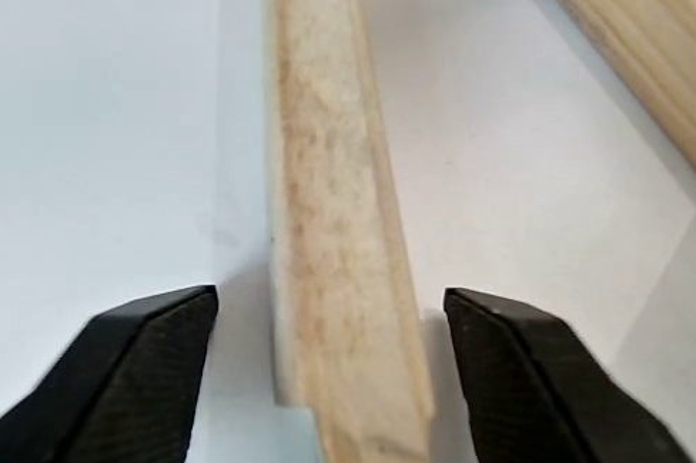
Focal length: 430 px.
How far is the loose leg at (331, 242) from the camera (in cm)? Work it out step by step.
True size ≈ 2.4 cm
Endpoints: (273, 252), (401, 231)
Size in pixels = √((401 − 273)² + (252 − 231)²) = 130 px
Distance = focal length × true size / size in pixels = 430 × 2.4 / 130 = 7.9 cm
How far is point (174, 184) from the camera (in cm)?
11.7
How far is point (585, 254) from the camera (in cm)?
11.5
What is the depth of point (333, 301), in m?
0.073
